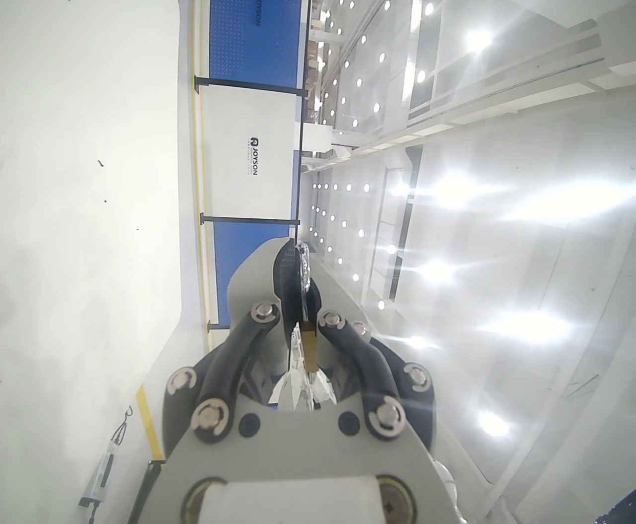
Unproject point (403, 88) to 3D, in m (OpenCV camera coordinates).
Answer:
(1.825, -3.370, 4.462)

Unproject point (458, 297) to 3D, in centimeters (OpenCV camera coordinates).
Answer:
(255.8, 60.4, 399.6)

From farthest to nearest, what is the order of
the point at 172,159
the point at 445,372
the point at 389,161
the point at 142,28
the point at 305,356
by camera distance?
the point at 389,161 > the point at 445,372 > the point at 172,159 > the point at 142,28 > the point at 305,356

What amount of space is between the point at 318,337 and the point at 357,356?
19mm

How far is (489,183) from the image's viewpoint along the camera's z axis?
11.787 feet

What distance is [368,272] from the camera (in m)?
5.993

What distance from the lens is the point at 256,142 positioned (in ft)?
8.601

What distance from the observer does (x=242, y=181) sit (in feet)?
9.065

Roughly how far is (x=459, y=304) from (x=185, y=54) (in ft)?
16.495

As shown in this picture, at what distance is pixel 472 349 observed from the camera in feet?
12.324

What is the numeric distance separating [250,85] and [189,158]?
3.319 ft

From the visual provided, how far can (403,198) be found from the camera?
5.066 meters

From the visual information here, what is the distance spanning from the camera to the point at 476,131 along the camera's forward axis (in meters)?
3.736

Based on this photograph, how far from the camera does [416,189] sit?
4.785 metres

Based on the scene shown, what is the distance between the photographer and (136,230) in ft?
1.033

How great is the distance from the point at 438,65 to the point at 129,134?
213.59 inches

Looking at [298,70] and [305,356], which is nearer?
[305,356]

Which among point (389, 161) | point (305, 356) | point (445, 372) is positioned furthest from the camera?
point (389, 161)

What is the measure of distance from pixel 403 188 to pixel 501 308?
2.913 metres

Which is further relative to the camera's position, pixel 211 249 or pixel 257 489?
pixel 211 249

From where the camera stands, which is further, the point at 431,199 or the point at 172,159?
the point at 431,199

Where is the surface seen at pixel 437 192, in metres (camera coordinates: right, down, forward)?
(2.389, -1.306, 4.382)

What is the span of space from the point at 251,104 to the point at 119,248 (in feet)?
9.084
